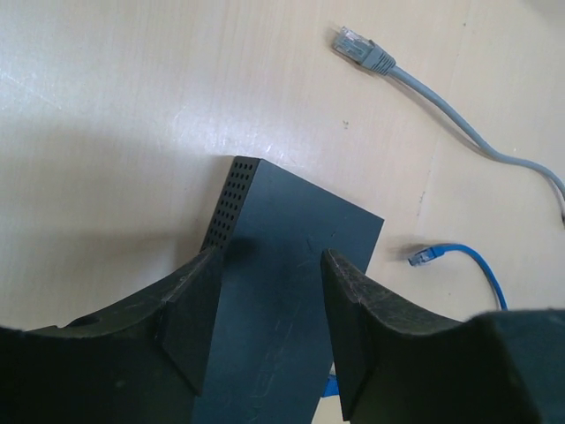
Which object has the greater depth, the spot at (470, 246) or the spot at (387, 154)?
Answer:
the spot at (470, 246)
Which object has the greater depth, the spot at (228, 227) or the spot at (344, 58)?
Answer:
the spot at (344, 58)
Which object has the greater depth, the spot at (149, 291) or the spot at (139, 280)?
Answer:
the spot at (139, 280)
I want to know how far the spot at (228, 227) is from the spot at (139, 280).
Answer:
approx. 4.8 centimetres
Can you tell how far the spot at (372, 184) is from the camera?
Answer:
approx. 23.8 centimetres
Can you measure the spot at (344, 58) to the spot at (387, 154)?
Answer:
approx. 7.2 centimetres
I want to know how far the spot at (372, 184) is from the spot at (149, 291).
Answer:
approx. 17.9 centimetres
